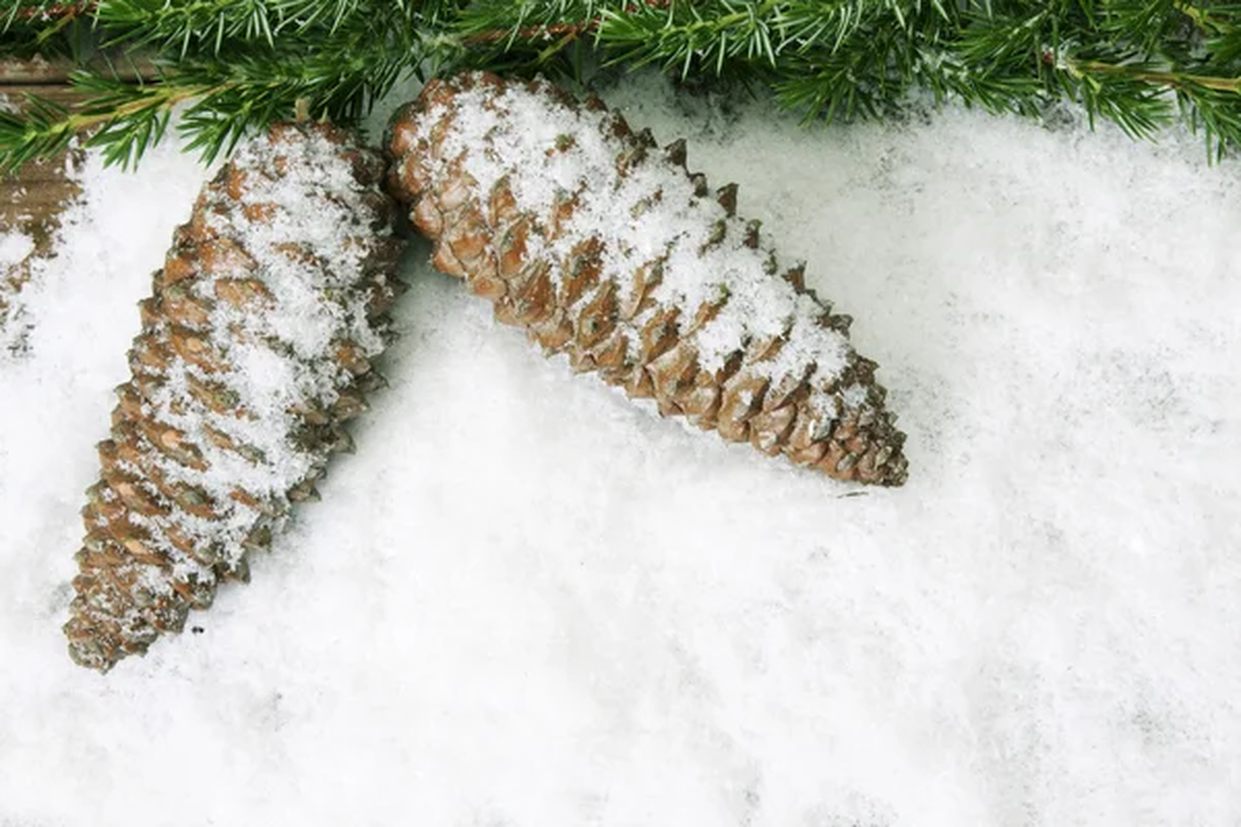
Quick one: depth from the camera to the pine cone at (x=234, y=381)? 40.3cm
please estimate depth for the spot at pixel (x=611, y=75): 44.6cm
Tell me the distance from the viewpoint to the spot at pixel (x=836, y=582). 44.0cm
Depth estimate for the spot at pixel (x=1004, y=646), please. 44.0cm
